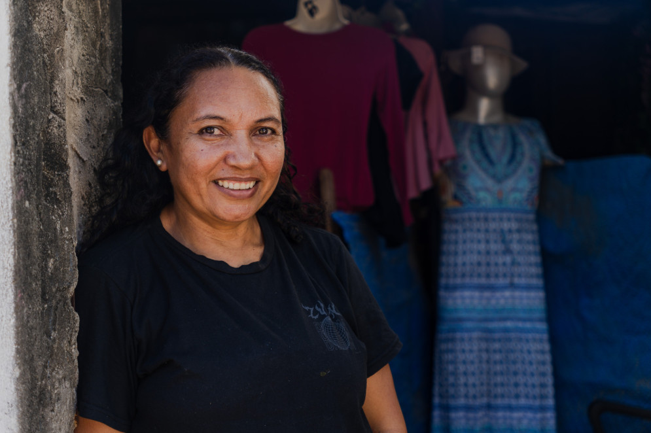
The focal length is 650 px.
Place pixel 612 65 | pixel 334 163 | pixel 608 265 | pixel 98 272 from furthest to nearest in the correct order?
pixel 612 65
pixel 608 265
pixel 334 163
pixel 98 272

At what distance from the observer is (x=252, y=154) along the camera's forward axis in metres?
1.61

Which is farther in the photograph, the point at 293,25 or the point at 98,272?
the point at 293,25

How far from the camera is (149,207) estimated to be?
1682 mm

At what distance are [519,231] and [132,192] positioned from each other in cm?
242

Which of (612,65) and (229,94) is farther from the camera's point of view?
(612,65)

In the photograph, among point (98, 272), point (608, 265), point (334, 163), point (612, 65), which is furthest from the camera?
point (612, 65)

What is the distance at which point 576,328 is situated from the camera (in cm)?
359

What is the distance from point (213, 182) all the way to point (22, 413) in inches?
25.9

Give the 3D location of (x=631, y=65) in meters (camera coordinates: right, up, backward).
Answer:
(1.89, 0.94, -4.05)

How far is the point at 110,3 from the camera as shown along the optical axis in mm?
1820

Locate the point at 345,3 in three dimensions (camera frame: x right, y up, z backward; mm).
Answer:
(117, 1272, -3902)

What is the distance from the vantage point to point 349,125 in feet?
9.71

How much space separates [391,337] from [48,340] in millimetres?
922

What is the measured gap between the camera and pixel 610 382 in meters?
3.39

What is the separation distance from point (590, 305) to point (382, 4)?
2079mm

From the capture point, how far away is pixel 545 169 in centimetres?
377

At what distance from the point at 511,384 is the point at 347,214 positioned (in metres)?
1.34

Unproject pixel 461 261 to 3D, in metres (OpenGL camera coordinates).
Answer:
(0.74, -0.25, -3.56)

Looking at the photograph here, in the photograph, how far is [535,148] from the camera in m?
3.63

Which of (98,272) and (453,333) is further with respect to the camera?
(453,333)

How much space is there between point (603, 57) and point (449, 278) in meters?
2.12

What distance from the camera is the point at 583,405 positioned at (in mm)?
3494
